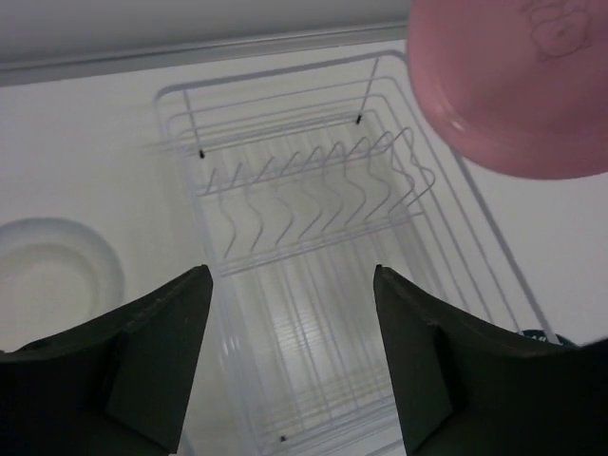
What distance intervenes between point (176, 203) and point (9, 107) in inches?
10.12

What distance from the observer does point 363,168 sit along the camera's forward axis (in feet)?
1.730

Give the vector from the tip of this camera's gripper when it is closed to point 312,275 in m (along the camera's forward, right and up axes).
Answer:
(0.311, 0.012, -0.040)

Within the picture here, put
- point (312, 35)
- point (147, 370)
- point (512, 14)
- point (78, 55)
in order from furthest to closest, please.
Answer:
point (312, 35), point (78, 55), point (512, 14), point (147, 370)

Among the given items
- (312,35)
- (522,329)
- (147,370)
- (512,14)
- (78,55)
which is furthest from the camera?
(312,35)

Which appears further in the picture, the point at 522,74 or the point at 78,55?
the point at 78,55

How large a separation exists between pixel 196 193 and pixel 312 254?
0.168 m

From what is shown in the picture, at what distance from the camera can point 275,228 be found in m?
0.475

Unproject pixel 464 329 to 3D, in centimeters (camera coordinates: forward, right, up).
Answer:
(8.2, 3.5, -2.2)

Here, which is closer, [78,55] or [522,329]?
[522,329]

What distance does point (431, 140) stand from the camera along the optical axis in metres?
0.565

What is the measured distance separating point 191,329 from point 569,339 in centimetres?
53.3

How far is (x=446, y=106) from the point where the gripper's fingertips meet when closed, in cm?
21.4

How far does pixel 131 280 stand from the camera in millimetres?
426

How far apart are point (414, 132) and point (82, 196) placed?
46.6 cm

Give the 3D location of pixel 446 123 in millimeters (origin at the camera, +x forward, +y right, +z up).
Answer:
(288, 108, 81)

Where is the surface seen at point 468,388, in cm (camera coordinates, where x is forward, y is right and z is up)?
(6.3, 2.8, -2.7)

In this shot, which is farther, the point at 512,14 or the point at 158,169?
the point at 158,169

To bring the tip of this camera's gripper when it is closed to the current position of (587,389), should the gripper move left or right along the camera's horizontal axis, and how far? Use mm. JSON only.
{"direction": "right", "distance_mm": 38}

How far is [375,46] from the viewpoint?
62.3cm

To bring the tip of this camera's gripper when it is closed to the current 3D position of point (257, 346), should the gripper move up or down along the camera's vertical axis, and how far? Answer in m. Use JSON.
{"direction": "down", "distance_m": 0.115}

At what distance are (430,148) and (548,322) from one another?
0.934 ft

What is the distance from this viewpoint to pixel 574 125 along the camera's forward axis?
0.854ft

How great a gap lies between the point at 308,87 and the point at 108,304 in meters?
0.403

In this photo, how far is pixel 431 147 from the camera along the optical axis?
1.821 feet

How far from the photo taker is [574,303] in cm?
50.1

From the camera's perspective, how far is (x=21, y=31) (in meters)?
0.500
